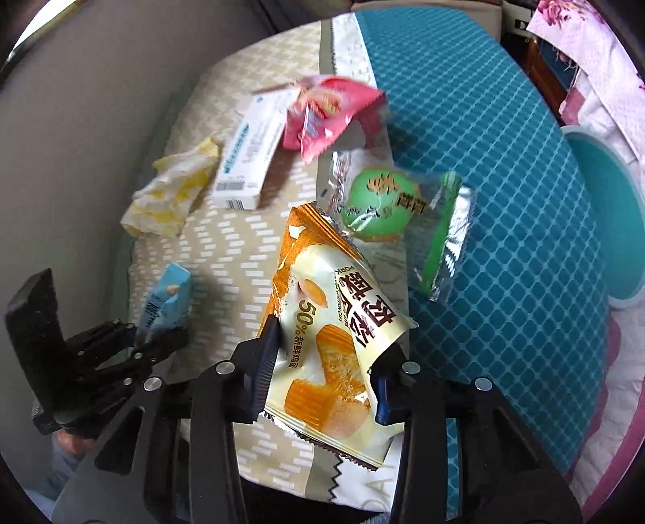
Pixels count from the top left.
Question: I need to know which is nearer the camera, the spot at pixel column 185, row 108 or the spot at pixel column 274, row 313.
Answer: spot at pixel column 274, row 313

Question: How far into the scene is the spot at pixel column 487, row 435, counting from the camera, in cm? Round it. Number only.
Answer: 4

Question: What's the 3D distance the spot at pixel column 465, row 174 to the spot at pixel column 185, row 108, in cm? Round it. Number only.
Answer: 42

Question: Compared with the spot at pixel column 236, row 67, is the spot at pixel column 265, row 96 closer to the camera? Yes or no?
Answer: Yes

